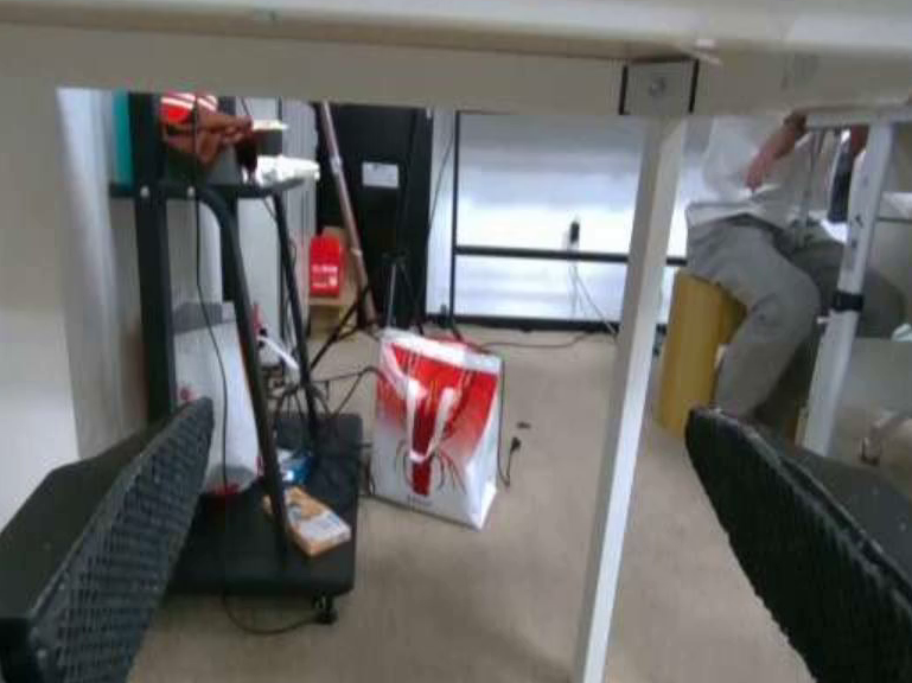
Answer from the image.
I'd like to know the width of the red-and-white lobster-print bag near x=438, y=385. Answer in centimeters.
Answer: 28.5 cm
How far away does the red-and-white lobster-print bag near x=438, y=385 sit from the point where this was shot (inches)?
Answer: 51.2 in
